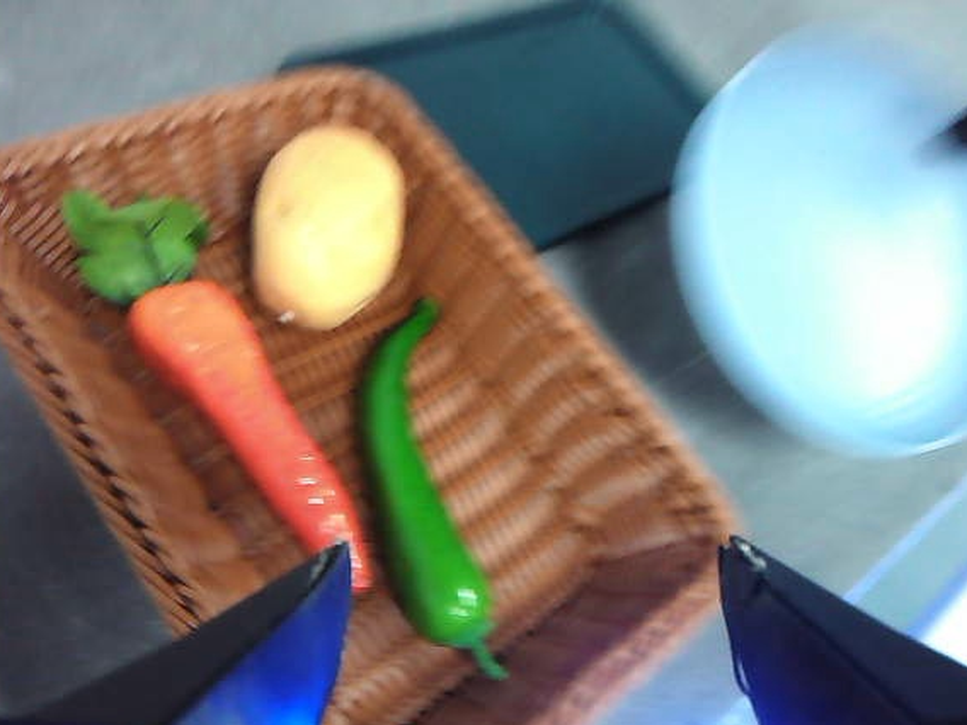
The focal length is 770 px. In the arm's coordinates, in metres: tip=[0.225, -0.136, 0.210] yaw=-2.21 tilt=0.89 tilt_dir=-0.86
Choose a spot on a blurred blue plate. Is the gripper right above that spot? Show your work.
Blurred blue plate: pixel (858, 256)
Going straight down, the gripper lands at: (407, 713)
Error right in the picture ≈ 0.201 m
Error up in the picture ≈ 0.213 m
Picture right, in the arm's axes = (cos(yaw), sin(yaw)) = (cos(-2.21), sin(-2.21)) = (-0.597, -0.803)
Picture up, in the arm's axes = (-sin(yaw), cos(yaw)) = (0.803, -0.597)
Move = error right · picture right + error up · picture up = 0.201 · (-0.597, -0.803) + 0.213 · (0.803, -0.597) = (0.051, -0.289) m
Target = tip + move = (0.225, -0.136) + (0.051, -0.289) = (0.276, -0.425) m
Distance to move = √(0.051² + (-0.289)²) = 0.293 m
Lined up (within 0.02 m)? 0.293 ≥ 0.02, so no
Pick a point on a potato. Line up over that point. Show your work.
Potato: pixel (326, 223)
Going straight down, the gripper lands at: (407, 713)
Error right in the picture ≈ -0.054 m
Error up in the picture ≈ 0.174 m
Picture right, in the arm's axes = (cos(yaw), sin(yaw)) = (cos(-2.21), sin(-2.21)) = (-0.597, -0.803)
Picture up, in the arm's axes = (-sin(yaw), cos(yaw)) = (0.803, -0.597)
Move = error right · picture right + error up · picture up = -0.054 · (-0.597, -0.803) + 0.174 · (0.803, -0.597) = (0.172, -0.061) m
Target = tip + move = (0.225, -0.136) + (0.172, -0.061) = (0.397, -0.197) m
Distance to move = √(0.172² + (-0.061)²) = 0.182 m
Lined up already (within 0.02 m)? 0.182 ≥ 0.02, so no
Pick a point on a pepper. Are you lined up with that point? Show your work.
Pepper: pixel (416, 494)
Going straight down, the gripper lands at: (407, 713)
Error right in the picture ≈ -0.007 m
Error up in the picture ≈ 0.075 m
Picture right, in the arm's axes = (cos(yaw), sin(yaw)) = (cos(-2.21), sin(-2.21)) = (-0.597, -0.803)
Picture up, in the arm's axes = (-sin(yaw), cos(yaw)) = (0.803, -0.597)
Move = error right · picture right + error up · picture up = -0.007 · (-0.597, -0.803) + 0.075 · (0.803, -0.597) = (0.064, -0.039) m
Target = tip + move = (0.225, -0.136) + (0.064, -0.039) = (0.289, -0.175) m
Distance to move = √(0.064² + (-0.039)²) = 0.075 m
Lined up (within 0.02 m)? 0.075 ≥ 0.02, so no
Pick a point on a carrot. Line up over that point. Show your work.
Carrot: pixel (246, 411)
Going straight down, the gripper lands at: (407, 713)
Error right in the picture ≈ -0.073 m
Error up in the picture ≈ 0.099 m
Picture right, in the arm's axes = (cos(yaw), sin(yaw)) = (cos(-2.21), sin(-2.21)) = (-0.597, -0.803)
Picture up, in the arm's axes = (-sin(yaw), cos(yaw)) = (0.803, -0.597)
Move = error right · picture right + error up · picture up = -0.073 · (-0.597, -0.803) + 0.099 · (0.803, -0.597) = (0.123, 0.000) m
Target = tip + move = (0.225, -0.136) + (0.123, 0.000) = (0.348, -0.136) m
Distance to move = √(0.123² + 0.000²) = 0.123 m
Lined up already (within 0.02 m)? 0.123 ≥ 0.02, so no
